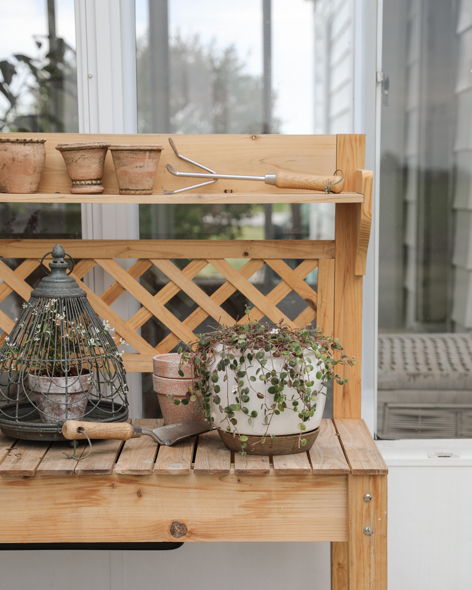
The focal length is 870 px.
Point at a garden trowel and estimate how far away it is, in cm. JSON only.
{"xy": [133, 430], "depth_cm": 151.8}
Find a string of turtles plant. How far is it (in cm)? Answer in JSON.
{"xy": [277, 379], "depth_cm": 142.6}
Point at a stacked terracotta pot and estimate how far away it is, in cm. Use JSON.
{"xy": [174, 389], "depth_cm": 159.0}
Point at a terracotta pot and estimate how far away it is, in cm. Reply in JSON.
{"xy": [57, 398], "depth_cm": 153.0}
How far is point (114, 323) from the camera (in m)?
1.744
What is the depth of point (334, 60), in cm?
181.6
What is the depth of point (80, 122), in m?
1.788
